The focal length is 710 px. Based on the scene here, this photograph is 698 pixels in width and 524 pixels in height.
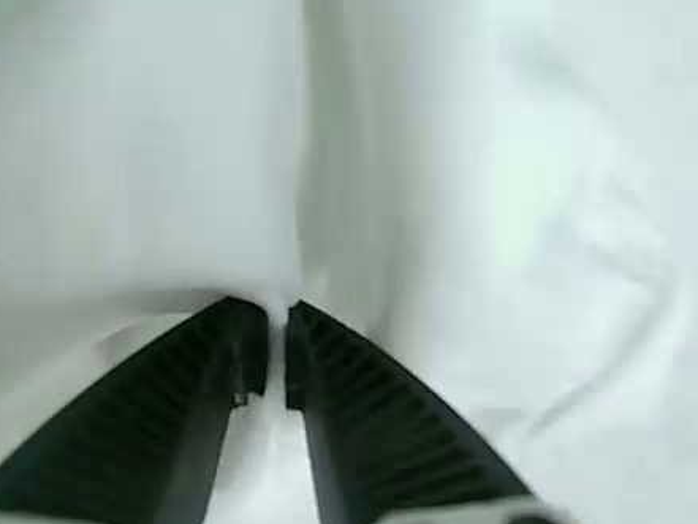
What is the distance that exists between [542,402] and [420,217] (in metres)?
0.051

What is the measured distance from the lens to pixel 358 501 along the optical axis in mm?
88

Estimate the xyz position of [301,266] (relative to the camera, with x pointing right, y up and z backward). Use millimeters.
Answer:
(-9, -1, -141)

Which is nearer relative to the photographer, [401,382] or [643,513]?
[401,382]

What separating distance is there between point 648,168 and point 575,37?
1.20 inches

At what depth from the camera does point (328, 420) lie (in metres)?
0.104

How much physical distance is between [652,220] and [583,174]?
0.70 inches

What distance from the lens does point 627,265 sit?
0.495 feet

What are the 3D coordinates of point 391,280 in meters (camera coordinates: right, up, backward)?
(0.008, -0.004, -0.142)

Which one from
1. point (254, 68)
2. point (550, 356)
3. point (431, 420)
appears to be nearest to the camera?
point (431, 420)

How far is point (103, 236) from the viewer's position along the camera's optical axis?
13.1cm

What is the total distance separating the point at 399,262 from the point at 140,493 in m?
0.071

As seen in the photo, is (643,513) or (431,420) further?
(643,513)

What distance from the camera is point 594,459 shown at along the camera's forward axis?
0.538 feet

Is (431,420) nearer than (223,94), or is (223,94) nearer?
(431,420)

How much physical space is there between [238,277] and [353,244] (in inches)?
0.93

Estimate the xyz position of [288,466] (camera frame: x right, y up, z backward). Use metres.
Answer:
(-0.012, -0.042, -0.149)

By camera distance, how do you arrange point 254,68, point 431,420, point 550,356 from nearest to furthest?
point 431,420, point 254,68, point 550,356

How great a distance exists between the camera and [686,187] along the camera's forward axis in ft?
0.484

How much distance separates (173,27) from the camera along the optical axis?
0.125 m

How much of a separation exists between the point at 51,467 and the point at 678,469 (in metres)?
0.137

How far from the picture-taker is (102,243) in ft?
0.431

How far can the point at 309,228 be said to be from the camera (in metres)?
0.139
